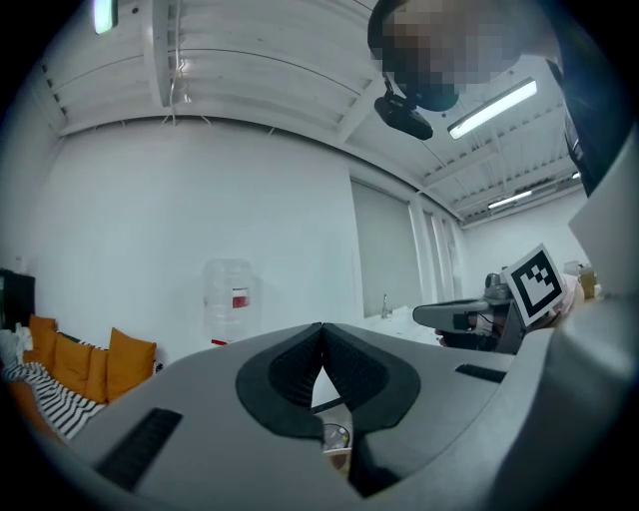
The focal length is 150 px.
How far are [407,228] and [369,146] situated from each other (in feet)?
4.950

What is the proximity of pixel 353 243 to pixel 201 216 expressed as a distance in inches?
53.78

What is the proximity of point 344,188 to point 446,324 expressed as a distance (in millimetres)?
1700

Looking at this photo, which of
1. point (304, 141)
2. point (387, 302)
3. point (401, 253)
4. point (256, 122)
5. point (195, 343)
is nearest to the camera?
point (195, 343)

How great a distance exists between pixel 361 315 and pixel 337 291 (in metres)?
0.375

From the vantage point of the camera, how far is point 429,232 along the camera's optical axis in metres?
2.892

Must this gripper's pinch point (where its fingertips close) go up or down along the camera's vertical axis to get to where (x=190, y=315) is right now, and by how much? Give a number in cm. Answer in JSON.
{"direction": "down", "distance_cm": 37.7}

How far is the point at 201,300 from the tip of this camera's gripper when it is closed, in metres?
1.100

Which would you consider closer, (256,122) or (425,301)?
(256,122)

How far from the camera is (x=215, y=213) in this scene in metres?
0.970

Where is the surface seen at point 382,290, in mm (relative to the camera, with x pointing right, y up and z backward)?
(790, -513, -1784)

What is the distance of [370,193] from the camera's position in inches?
83.65

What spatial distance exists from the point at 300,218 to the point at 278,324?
883 millimetres

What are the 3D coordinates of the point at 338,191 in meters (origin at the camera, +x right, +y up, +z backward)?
(0.205, 0.653, -1.582)

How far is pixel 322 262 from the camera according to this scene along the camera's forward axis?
1300 mm

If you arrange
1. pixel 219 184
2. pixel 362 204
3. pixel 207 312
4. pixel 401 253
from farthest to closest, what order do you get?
1. pixel 401 253
2. pixel 362 204
3. pixel 219 184
4. pixel 207 312

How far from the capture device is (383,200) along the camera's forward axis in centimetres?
224.8

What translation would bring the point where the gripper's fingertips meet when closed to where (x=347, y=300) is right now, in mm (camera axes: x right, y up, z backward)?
(247, -414, -1224)

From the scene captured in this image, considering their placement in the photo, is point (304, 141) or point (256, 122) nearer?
point (256, 122)

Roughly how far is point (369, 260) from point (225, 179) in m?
1.718

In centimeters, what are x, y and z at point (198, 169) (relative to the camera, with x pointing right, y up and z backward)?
(-101.0, 67.4, -95.1)

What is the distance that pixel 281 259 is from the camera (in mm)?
1134

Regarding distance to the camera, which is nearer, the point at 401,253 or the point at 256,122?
the point at 256,122

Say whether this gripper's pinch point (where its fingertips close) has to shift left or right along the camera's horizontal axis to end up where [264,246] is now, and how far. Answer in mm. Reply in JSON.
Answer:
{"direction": "left", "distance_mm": 433}

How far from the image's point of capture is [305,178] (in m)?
1.408

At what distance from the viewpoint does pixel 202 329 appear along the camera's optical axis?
773mm

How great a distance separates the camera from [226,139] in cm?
110.6
